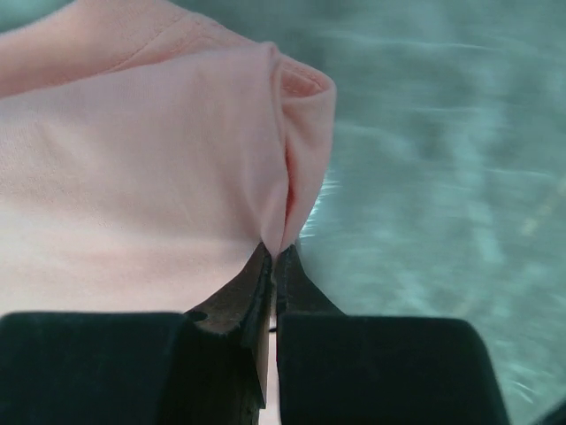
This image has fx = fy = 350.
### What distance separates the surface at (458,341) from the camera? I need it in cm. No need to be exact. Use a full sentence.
The surface at (458,341) sits 3 centimetres from the camera.

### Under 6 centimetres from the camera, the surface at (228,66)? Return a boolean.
False

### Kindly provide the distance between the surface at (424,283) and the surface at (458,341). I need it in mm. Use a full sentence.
The straight-line distance between the surface at (424,283) and the surface at (458,341) is 167 millimetres.

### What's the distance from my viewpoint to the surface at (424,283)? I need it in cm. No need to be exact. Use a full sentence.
The depth of the surface at (424,283) is 19 centimetres.

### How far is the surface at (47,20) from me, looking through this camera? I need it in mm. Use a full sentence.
Looking through the camera, the surface at (47,20) is about 112 millimetres away.

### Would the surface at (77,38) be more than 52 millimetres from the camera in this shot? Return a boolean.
True

